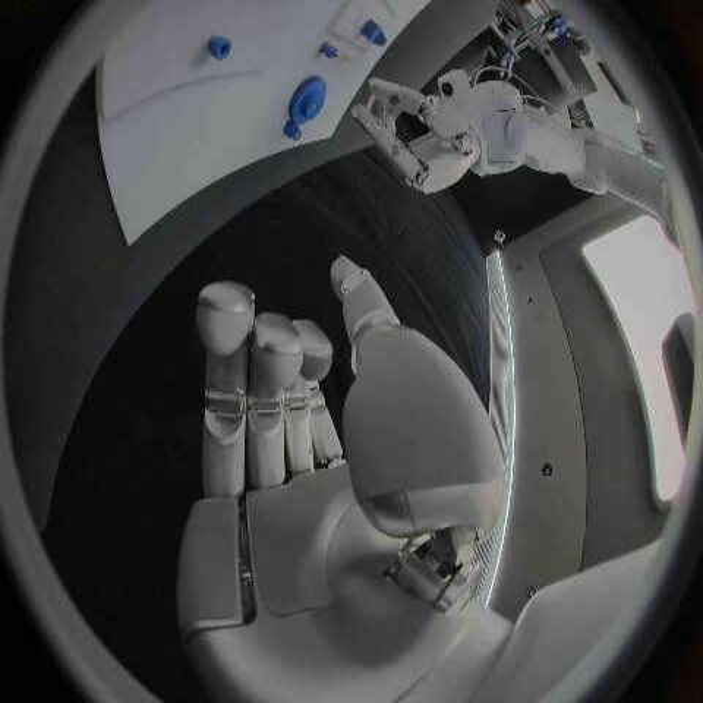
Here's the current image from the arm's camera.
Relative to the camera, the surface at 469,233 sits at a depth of 6.9ft.
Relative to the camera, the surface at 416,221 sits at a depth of 4.2ft.
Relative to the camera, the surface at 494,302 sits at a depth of 6.2ft.
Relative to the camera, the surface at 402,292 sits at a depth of 3.3ft.
